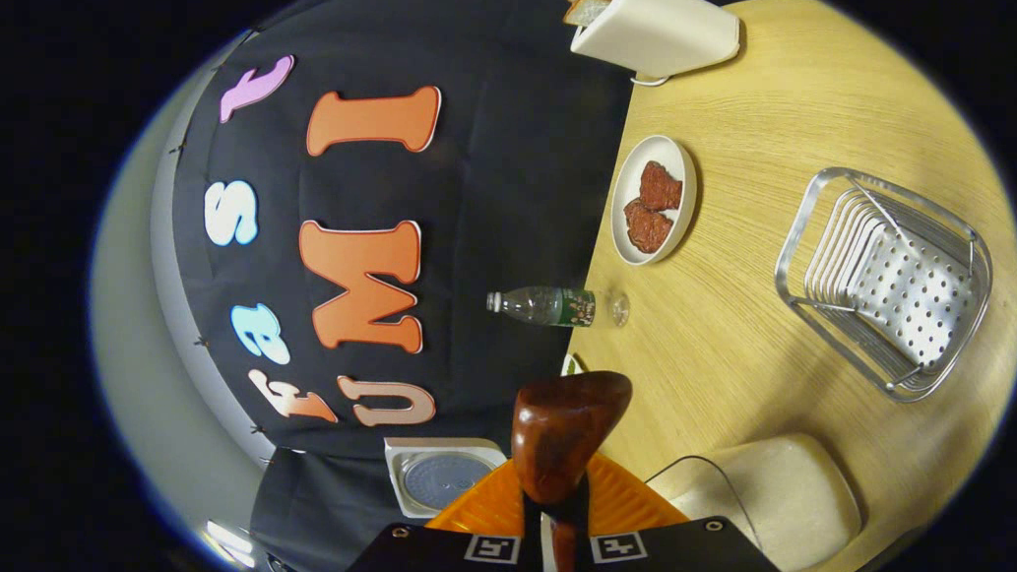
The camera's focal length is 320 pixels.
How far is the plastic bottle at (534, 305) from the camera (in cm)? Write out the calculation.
True size ≈ 15.2 cm
Edges: (487, 303), (594, 308)
Size in the image = √((594 - 487)² + (308 - 303)²) = 107 px
Depth = focal length × true size / size in the image = 320 × 15.2 / 107 = 45.5 cm
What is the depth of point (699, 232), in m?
0.33
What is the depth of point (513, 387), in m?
0.88
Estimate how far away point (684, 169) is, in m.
0.31
